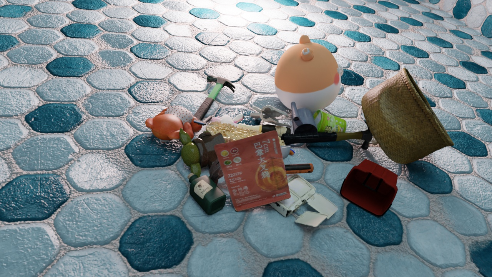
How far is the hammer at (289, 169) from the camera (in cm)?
102.6
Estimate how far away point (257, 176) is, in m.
0.89
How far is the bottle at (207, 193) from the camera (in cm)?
97.5
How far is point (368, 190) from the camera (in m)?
0.97
